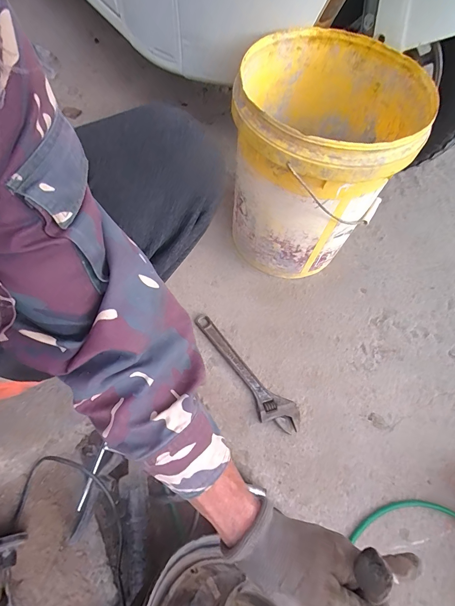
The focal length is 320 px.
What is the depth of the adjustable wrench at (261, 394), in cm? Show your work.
Opposite edges: (194, 320), (299, 425)
Physical size across the line of sight ≈ 29.5 cm
Apparent size = sqrt((299 - 194)^2 + (425 - 320)^2) = 148 px
Distance = focal length * physical size / apparent size = 320 * 29.5 / 148 = 63.8 cm
